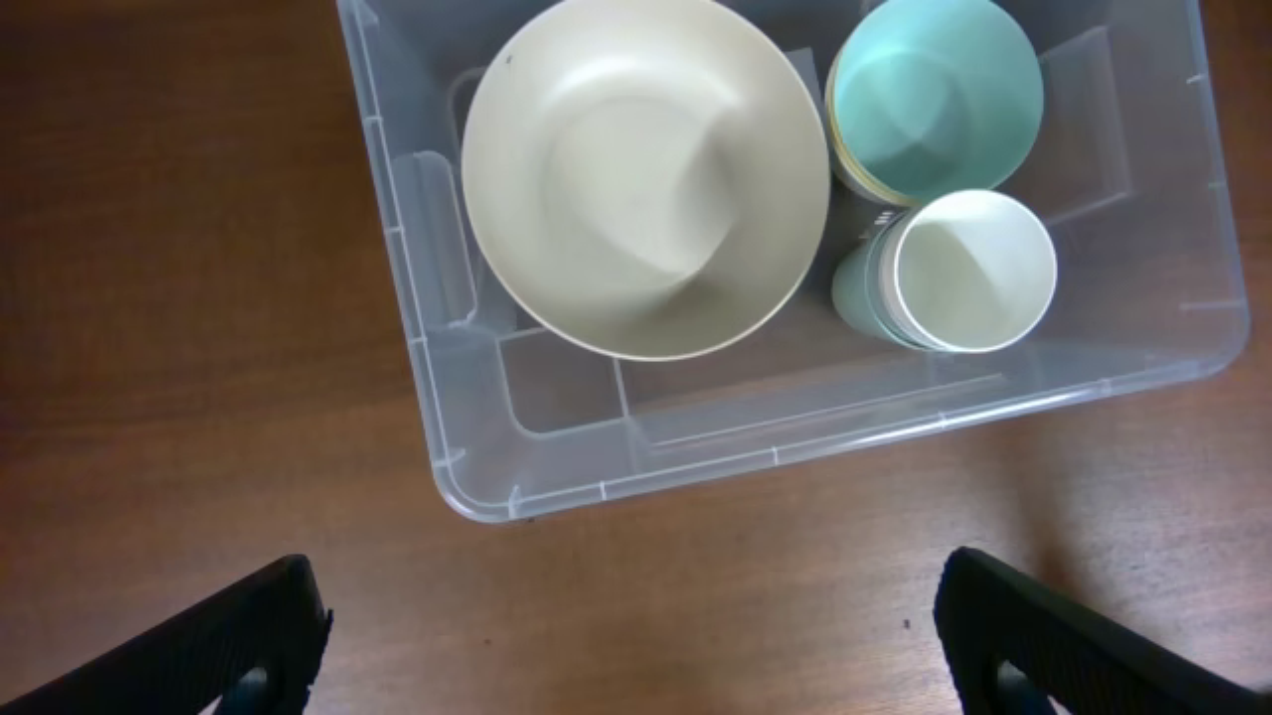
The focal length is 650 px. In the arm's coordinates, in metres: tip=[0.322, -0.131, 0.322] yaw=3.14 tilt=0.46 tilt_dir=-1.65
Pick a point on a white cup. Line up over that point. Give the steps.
White cup: pixel (947, 281)
Where the gripper would land: (617, 411)
Offset right in the picture ≈ 0.183 m
Offset up in the picture ≈ 0.080 m
Picture right, in the arm's axes = (cos(yaw), sin(yaw)) = (cos(3.14), sin(3.14)) = (-1.000, 0.002)
Picture up, in the arm's axes = (-sin(yaw), cos(yaw)) = (-0.002, -1.000)
Move = offset right × picture right + offset up × picture up = 0.183 × (-1.000, 0.002) + 0.080 × (-0.002, -1.000) = (-0.183, -0.080) m
Target = tip + move = (0.322, -0.131) + (-0.183, -0.080) = (0.139, -0.211) m
Length of the move = √((-0.183)² + (-0.080)²) = 0.200 m
Lined up to begin with (within 0.02 m)? 0.200 ≥ 0.02, so no
